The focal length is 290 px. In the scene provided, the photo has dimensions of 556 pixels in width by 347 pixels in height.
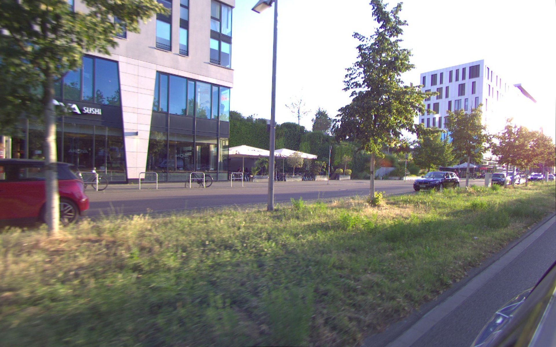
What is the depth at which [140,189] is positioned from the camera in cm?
1437

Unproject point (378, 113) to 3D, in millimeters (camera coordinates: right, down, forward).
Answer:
(3560, -1861, 9855)

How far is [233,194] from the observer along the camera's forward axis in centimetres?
1410

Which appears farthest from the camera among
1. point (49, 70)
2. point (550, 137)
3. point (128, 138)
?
point (550, 137)

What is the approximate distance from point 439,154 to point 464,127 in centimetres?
2988

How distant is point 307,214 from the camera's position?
7.45 metres

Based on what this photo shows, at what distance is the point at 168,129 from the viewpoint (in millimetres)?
18778

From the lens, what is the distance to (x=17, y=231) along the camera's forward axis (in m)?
5.72

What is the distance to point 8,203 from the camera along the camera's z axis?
557cm

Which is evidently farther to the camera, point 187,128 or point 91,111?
point 187,128

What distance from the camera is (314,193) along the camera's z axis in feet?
51.6

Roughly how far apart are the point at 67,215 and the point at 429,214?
911 cm

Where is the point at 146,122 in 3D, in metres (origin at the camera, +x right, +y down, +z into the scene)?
(-7.87, -2.86, 17.78)

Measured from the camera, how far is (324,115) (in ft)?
170

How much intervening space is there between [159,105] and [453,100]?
70.9 meters

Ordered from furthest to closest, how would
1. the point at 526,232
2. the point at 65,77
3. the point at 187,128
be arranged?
the point at 187,128 → the point at 526,232 → the point at 65,77

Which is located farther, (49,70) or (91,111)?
(91,111)

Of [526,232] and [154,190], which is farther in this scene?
[154,190]

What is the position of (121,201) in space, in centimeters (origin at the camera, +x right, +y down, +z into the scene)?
(-560, 110, 1053)

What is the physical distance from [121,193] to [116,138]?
407 inches

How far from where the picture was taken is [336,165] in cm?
3849

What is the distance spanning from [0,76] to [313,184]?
19.7 meters

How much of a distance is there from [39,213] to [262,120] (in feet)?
114
